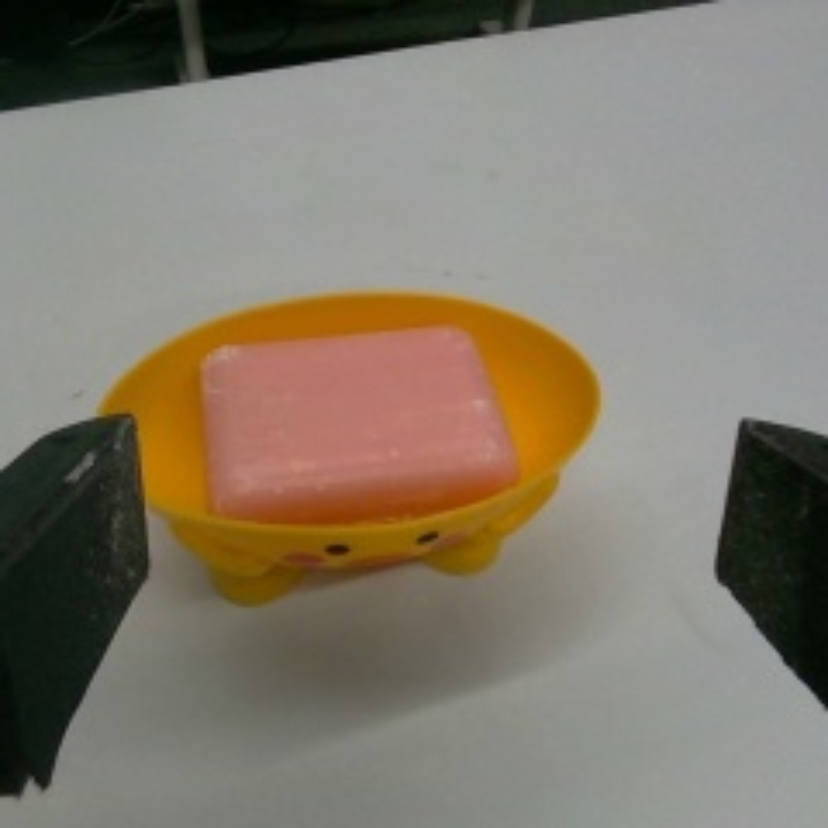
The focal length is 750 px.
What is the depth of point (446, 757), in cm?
19.2
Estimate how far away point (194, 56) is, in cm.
131.7
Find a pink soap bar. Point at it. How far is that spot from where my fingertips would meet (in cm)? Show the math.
Where the fingertips would meet: at (422, 464), depth ≈ 11.4 cm
Pink soap bar: at (357, 422), depth ≈ 18.4 cm
Forward = object depth - fingertip depth = 18.4 - 11.4 = 7.0 cm
Right of the fingertips ≈ -1.0 cm
Down from the fingertips ≈ -0.6 cm
Distance = sqrt(forward^2 + right^2 + down^2) = sqrt(7.0^2 + (-1.0)^2 + (-0.6)^2) = 7.1 cm
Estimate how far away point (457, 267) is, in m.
0.30
